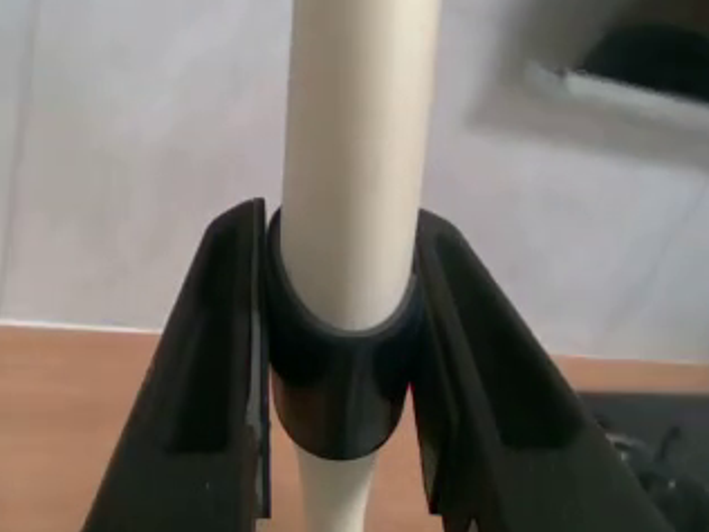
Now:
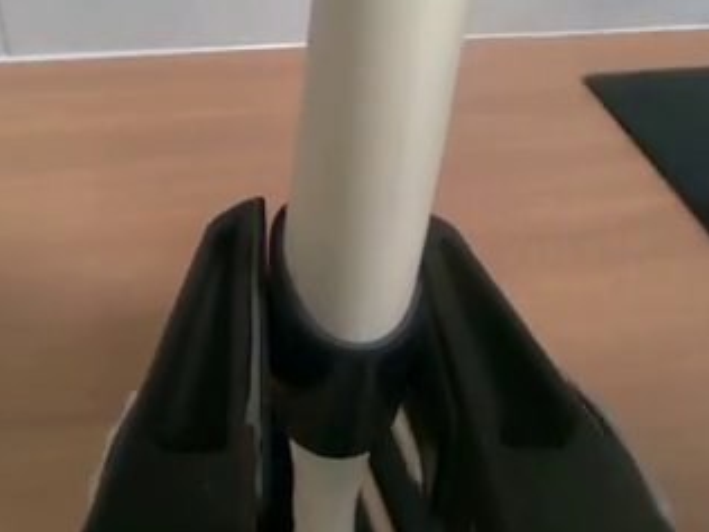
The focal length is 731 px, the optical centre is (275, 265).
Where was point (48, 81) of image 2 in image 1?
[26, 346]
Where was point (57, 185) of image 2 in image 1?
[31, 446]
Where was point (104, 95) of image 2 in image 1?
[73, 364]
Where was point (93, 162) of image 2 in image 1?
[62, 427]
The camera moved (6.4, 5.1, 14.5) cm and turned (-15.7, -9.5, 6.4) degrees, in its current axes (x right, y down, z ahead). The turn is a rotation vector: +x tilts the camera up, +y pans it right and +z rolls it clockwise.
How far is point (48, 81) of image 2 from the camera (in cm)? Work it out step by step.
Same point in image 1: (26, 346)
Lens distortion: small
Without the rotation = (26, 346) rotated by (15.7, 9.5, -6.4) degrees = (154, 165)
Parallax in x = 154 - 48 = 106 px
Pixels from centre = 154 - 275 = -121 px
Depth = (focal length · move right - pixels from centre · move ahead) / parallax = (731 · 6.4 - (-121) · 14.5) / 106 = (4678.4 - (-1754.5)) / 106 = 6432.9 / 106 = 60.7 cm
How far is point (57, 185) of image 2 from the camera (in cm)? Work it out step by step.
Same point in image 1: (31, 446)
Lens distortion: small
Without the rotation = (31, 446) rotated by (15.7, 9.5, -6.4) degrees = (175, 257)
Parallax in x = 175 - 57 = 118 px
Pixels from centre = 175 - 275 = -100 px
Depth = (focal length · move right - pixels from centre · move ahead) / parallax = (731 · 6.4 - (-100) · 14.5) / 118 = (4678.4 - (-1450)) / 118 = 6128.4 / 118 = 51.9 cm
